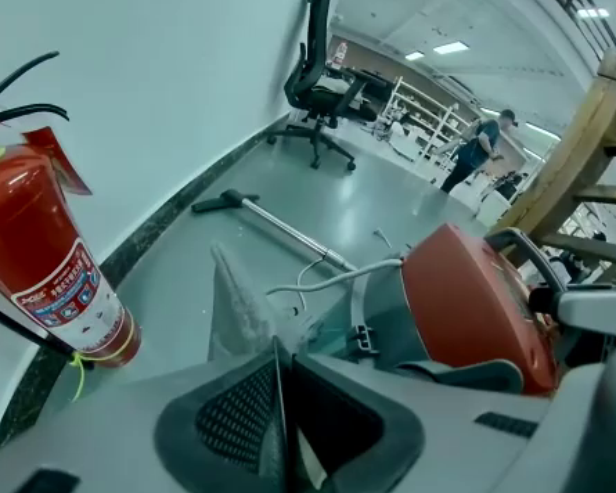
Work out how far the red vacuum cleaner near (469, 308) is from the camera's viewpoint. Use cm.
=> 13 centimeters
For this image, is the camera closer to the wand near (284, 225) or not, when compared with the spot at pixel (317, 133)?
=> Yes
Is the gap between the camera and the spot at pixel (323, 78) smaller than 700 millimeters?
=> No
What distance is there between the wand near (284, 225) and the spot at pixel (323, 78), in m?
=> 1.02 meters
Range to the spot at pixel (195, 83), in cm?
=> 43 centimeters
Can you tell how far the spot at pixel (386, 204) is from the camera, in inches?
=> 54 inches
